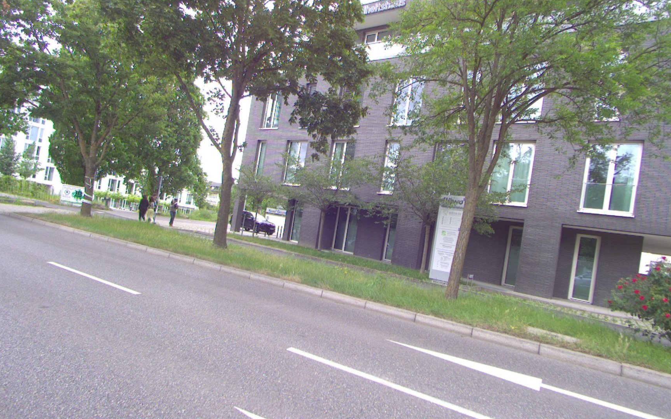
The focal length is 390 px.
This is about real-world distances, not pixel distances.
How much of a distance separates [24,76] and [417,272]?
60.8ft

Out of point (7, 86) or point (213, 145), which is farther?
point (7, 86)

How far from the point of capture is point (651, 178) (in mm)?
13851

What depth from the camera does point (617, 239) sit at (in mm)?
15325

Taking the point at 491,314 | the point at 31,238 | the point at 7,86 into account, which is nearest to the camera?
the point at 491,314

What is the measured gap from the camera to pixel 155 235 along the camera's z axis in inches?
552

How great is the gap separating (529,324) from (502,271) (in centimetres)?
1105

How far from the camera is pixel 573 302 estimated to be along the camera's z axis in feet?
50.6

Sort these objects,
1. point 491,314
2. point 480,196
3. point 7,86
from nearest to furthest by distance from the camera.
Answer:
point 491,314, point 480,196, point 7,86

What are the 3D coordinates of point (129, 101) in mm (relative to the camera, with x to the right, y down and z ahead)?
(-8895, -4481, 16631)

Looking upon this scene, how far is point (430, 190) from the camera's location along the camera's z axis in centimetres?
1292

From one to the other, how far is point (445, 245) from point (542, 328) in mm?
6463

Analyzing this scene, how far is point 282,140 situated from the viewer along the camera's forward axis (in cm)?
2470

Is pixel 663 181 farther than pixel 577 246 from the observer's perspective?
No

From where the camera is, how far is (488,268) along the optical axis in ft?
58.7

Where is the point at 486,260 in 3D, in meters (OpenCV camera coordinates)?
(7.04, 2.30, 17.99)

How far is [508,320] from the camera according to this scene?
6987 mm

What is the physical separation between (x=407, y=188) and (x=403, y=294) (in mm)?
8067

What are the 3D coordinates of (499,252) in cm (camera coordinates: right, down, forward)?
(750, 193, 1774)

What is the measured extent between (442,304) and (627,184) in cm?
1221

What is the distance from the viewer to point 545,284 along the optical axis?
1526 centimetres

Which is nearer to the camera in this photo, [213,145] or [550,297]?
[213,145]

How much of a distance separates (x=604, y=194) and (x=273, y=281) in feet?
43.8
